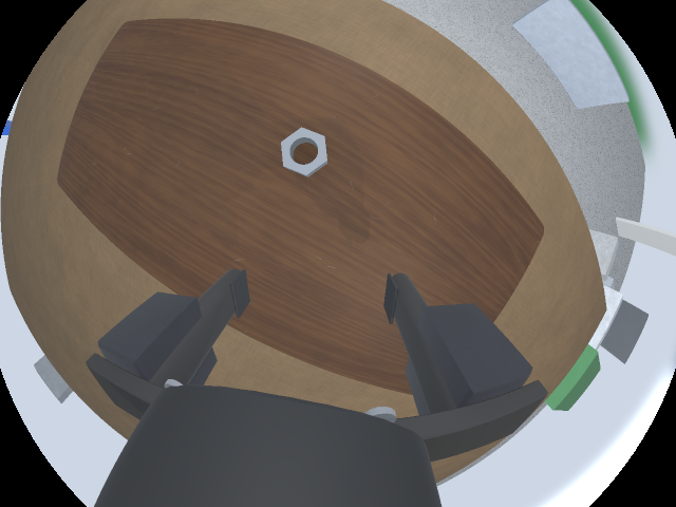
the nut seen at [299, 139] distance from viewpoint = 11.8 cm
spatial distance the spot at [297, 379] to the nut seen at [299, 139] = 19.3 cm
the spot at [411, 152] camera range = 13.3 cm
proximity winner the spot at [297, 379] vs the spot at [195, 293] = the spot at [195, 293]
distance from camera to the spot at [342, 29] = 10.5 cm
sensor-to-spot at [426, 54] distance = 11.2 cm
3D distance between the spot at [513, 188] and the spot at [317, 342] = 21.0 cm
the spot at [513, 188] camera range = 14.2 cm
